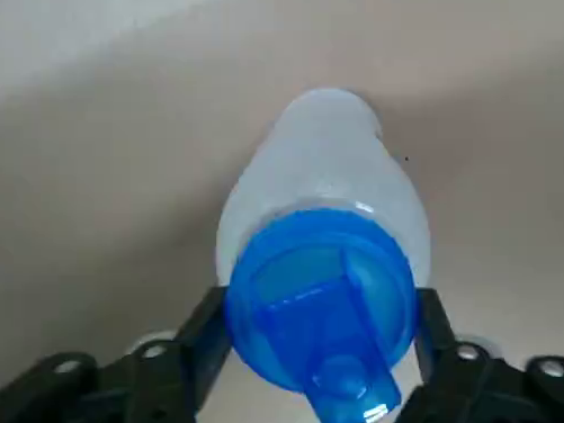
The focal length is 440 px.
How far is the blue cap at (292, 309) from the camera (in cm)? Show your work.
Real size ≈ 6.1 cm
Endpoints: (226, 296), (412, 333)
Apparent size = √((412 − 226)² + (333 − 296)²) = 190 px
Distance from the camera = focal length × real size ÷ apparent size = 440 × 6.1 ÷ 190 = 14.1 cm
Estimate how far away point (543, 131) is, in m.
0.383
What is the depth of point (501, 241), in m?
0.411
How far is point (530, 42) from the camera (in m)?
0.363
